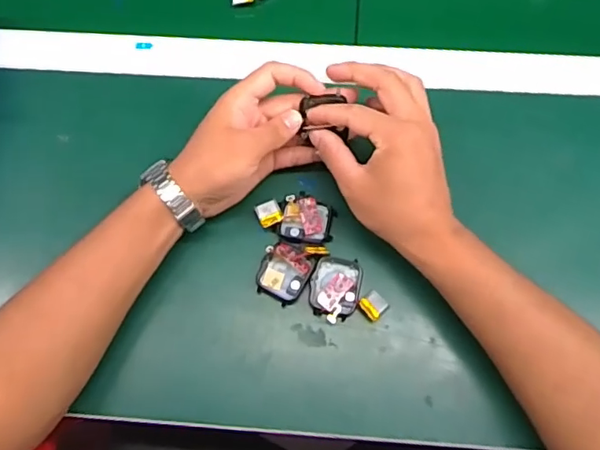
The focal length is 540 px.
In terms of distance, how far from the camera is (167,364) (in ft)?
1.339

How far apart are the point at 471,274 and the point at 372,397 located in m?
0.120

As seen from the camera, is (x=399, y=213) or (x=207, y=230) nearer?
(x=399, y=213)

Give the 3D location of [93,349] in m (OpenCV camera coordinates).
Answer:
(-0.149, 0.090, 0.381)

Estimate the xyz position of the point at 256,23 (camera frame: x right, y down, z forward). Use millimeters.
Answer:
(-43, -199, 528)

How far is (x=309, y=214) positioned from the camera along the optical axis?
1.424 feet

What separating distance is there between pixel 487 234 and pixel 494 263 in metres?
0.081

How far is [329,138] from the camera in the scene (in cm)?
39.8

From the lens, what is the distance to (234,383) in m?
0.412

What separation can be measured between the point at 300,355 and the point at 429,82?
263 mm

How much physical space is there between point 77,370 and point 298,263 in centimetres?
17.9

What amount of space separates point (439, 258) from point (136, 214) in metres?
0.216

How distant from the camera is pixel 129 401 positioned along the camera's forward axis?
0.400m

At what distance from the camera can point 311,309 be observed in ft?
1.376

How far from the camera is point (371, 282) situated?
16.84 inches

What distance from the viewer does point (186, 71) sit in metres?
0.502

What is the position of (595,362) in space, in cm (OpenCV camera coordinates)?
(18.8, 8.7, 34.4)

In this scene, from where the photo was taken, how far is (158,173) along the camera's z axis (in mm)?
398

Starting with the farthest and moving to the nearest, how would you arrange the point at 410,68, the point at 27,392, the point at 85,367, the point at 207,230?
the point at 410,68 → the point at 207,230 → the point at 85,367 → the point at 27,392

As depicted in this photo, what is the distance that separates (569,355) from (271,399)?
210 millimetres

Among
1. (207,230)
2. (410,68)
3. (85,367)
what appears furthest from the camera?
(410,68)

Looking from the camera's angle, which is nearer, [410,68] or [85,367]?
[85,367]

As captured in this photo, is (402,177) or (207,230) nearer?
(402,177)
